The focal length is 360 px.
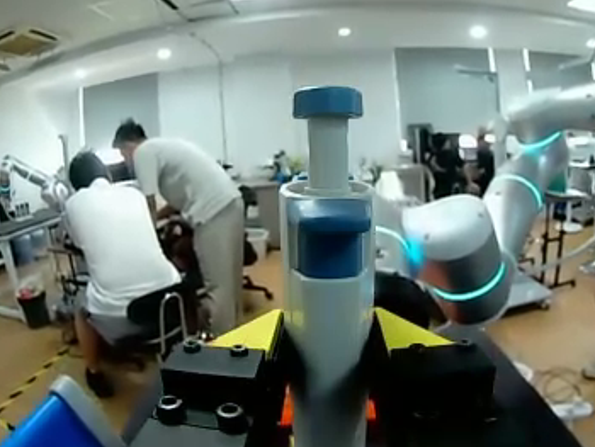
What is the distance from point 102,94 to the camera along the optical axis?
5.21 meters

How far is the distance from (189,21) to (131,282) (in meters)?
3.18

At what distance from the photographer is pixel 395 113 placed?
16.689 feet

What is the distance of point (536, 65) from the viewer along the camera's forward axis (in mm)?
4692

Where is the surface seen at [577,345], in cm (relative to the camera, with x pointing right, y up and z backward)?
(153.8, -76.2, -150.7)

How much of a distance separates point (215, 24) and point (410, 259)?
3.81 metres

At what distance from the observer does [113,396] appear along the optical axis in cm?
161.2

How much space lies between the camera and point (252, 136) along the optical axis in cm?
520.3

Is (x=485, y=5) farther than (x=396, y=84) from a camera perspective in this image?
No

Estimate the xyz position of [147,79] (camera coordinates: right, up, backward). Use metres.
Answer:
(-2.471, 2.240, -5.125)

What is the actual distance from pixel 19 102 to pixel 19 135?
0.48m

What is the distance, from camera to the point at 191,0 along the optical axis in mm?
2860

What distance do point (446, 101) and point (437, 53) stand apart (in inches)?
30.59

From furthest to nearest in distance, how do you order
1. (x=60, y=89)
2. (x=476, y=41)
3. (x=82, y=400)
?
(x=60, y=89)
(x=476, y=41)
(x=82, y=400)

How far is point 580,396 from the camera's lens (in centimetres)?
111.9

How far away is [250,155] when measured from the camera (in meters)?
5.26

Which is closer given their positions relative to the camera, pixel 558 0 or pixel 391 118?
pixel 558 0
